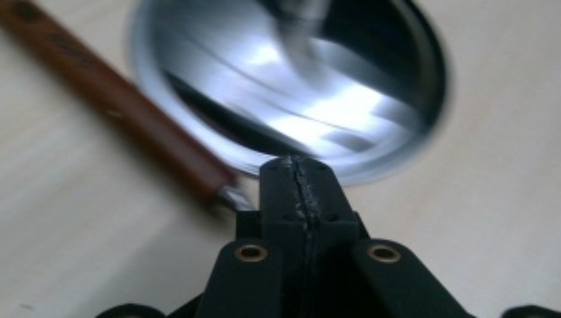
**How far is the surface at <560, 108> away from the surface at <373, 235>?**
13 cm

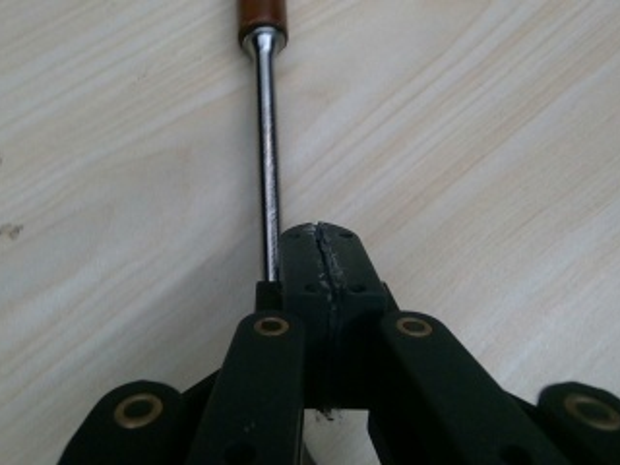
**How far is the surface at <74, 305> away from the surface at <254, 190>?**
7 cm

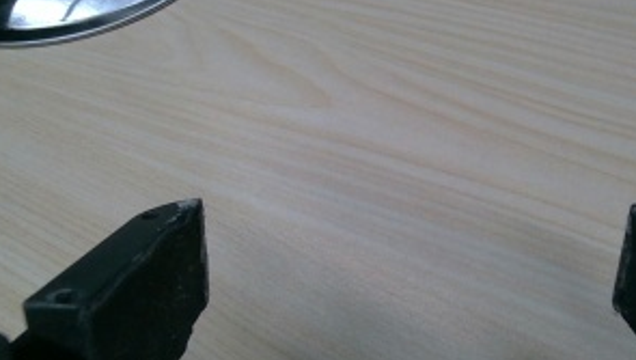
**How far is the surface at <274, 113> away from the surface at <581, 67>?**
12 cm

